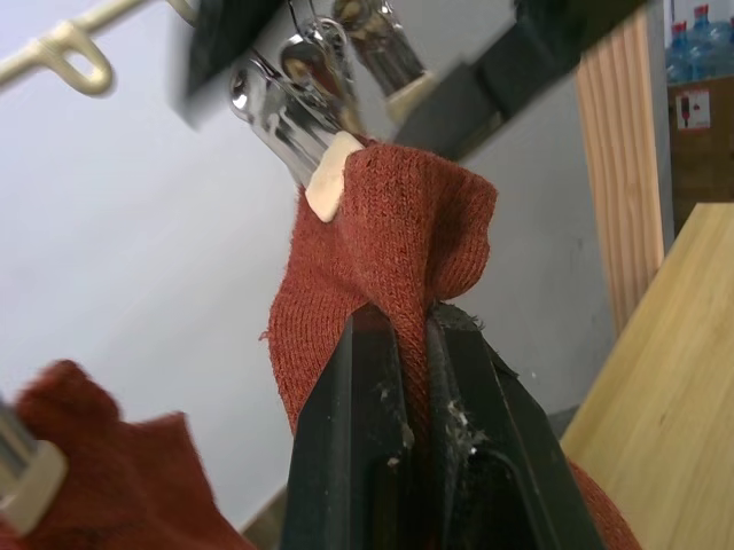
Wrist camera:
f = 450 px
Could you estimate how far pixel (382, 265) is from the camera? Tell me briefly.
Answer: Roughly 0.084m.
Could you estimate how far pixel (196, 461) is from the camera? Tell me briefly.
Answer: Roughly 0.185m.
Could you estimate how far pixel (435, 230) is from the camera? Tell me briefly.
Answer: Roughly 0.095m.
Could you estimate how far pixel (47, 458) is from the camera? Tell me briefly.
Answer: Roughly 0.130m.
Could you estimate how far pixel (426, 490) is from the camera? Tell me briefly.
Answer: Roughly 0.066m.
